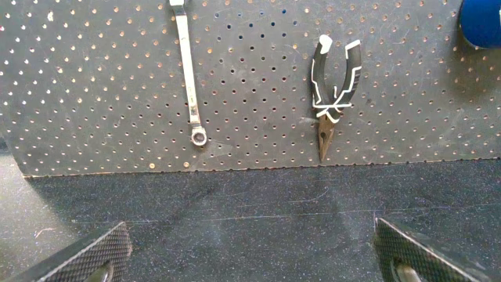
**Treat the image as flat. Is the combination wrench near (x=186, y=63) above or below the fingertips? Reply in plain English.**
In the image, the combination wrench near (x=186, y=63) is above the fingertips.

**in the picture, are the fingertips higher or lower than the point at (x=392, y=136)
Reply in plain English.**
The fingertips are lower in the picture.

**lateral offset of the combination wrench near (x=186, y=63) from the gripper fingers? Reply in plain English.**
To line the gripper up with the combination wrench near (x=186, y=63), it needs to move 0.086 m to the left.

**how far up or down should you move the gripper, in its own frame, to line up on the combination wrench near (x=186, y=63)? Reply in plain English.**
The vertical component of the combination wrench near (x=186, y=63)'s offset from the gripper axis, in the wrist image, is 0.022 m up.

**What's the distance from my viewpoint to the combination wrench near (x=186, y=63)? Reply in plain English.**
Measured from the camera, the combination wrench near (x=186, y=63) is 0.304 m away.

